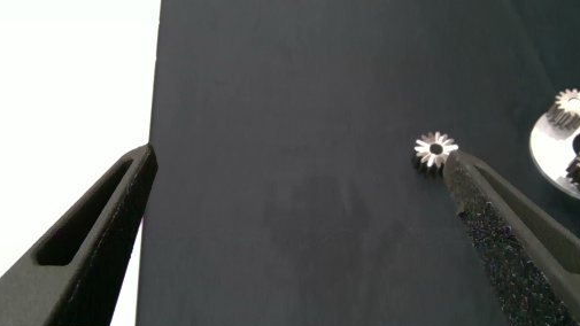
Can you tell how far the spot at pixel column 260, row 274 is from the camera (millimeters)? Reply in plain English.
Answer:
Depth: 464 millimeters.
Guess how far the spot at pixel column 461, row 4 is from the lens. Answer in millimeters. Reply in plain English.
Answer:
The spot at pixel column 461, row 4 sits about 623 millimeters away.
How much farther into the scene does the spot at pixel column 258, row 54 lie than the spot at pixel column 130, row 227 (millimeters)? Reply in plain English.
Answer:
That's about 545 millimeters.
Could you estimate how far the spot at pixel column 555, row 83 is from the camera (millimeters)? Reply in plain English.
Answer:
It's 529 millimeters away.
